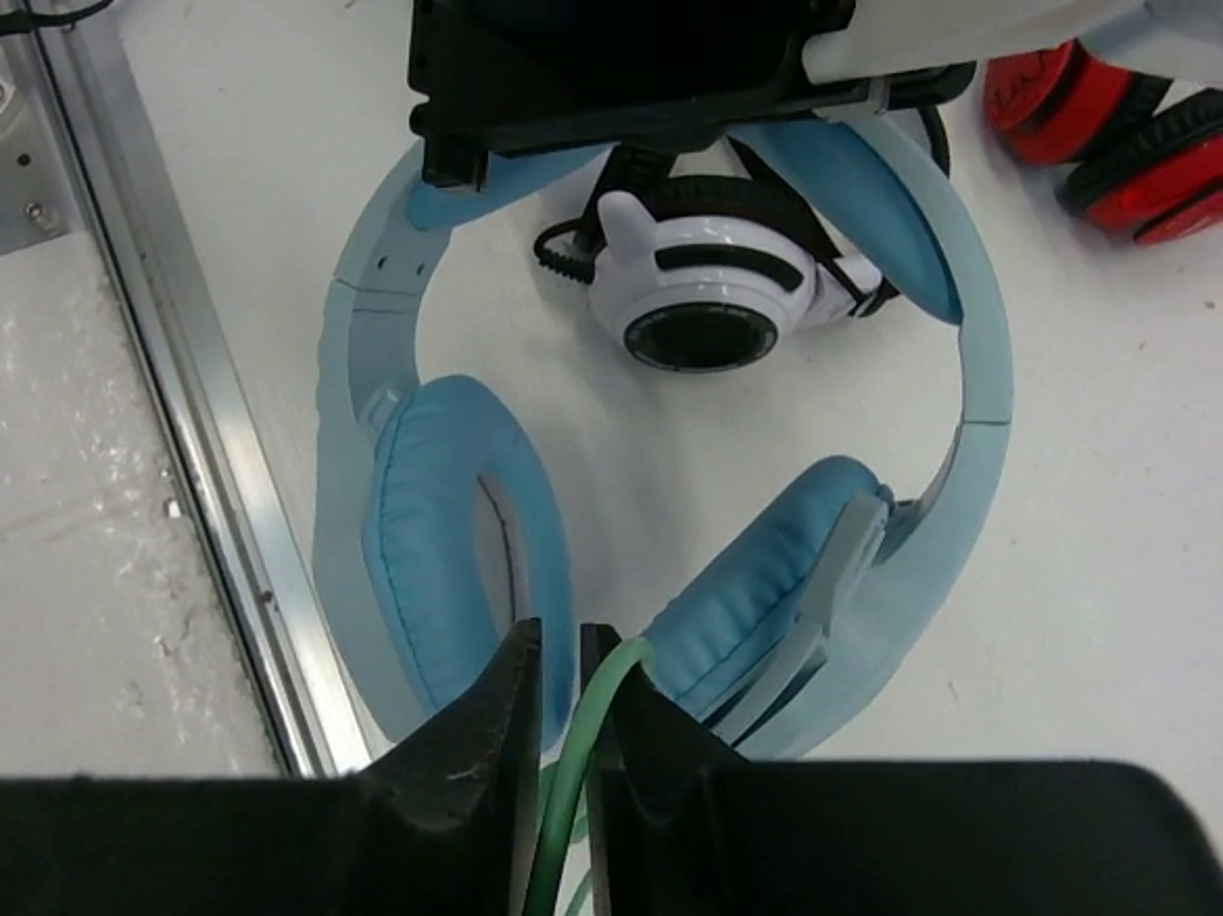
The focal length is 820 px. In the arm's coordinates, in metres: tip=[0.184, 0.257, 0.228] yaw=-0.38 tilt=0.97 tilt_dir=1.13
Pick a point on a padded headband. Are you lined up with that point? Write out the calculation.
Padded headband: pixel (873, 595)
Going straight down, the gripper lands at: (516, 620)
Gap right in the image ≈ 0.079 m
Gap up in the image ≈ 0.008 m
Image right, in the arm's axes = (cos(yaw), sin(yaw)) = (cos(-0.38), sin(-0.38)) = (0.929, -0.371)
Image up, in the arm's axes = (-sin(yaw), cos(yaw)) = (0.371, 0.929)
Move = gap right * image right + gap up * image up = 0.079 * (0.929, -0.371) + 0.008 * (0.371, 0.929) = (0.076, -0.022) m
Goal = tip + move = (0.184, 0.257) + (0.076, -0.022) = (0.260, 0.235) m
Length of the move = sqrt(0.076^2 + (-0.022)^2) = 0.079 m
Lined up (within 0.02 m)? 0.079 >= 0.02, so no
